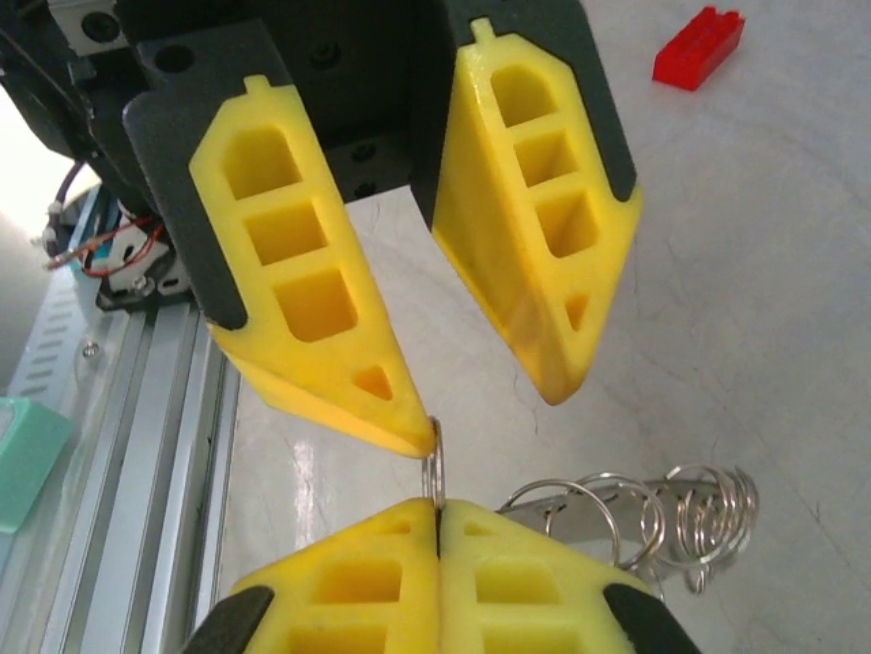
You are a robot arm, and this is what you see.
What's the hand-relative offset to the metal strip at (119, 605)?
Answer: I'd say 14.3cm left, 14.6cm down and 9.1cm forward.
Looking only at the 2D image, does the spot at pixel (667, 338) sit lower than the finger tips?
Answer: No.
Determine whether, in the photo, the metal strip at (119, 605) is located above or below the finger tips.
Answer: The metal strip at (119, 605) appears below the finger tips in the photo.
